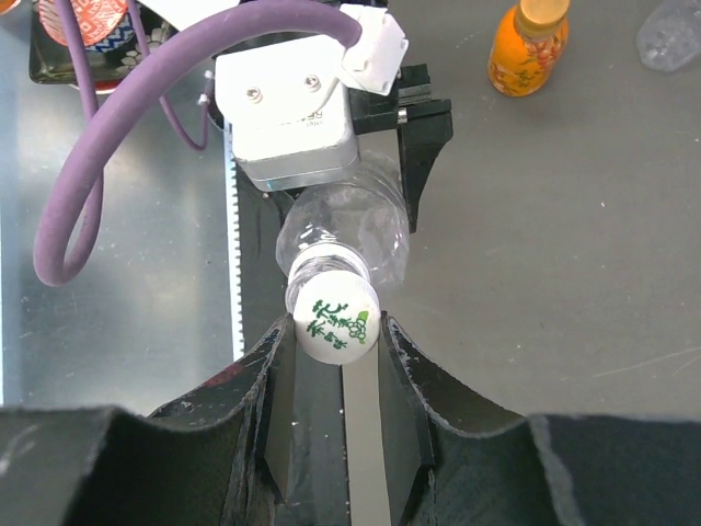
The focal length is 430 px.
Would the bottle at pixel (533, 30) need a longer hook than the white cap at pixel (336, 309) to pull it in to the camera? Yes.
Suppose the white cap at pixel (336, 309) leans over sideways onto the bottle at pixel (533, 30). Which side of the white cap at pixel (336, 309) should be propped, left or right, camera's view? Right.
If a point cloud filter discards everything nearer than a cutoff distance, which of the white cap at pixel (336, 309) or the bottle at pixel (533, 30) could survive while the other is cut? The bottle.
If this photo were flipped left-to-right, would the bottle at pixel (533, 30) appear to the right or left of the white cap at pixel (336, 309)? Left.
